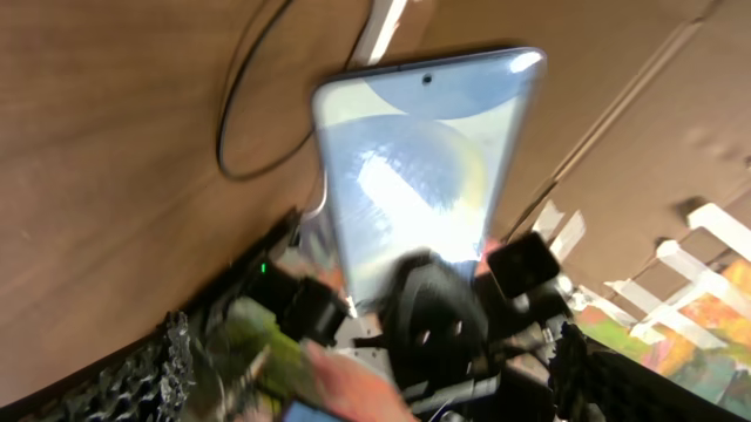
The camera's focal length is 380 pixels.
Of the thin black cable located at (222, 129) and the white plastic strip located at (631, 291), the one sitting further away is the white plastic strip.
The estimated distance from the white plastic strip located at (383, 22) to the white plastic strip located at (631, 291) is 37 inches.
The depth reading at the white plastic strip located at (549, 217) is 38 inches.
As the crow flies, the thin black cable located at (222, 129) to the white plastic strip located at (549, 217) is 34 inches.
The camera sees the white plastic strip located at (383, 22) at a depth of 19 inches.
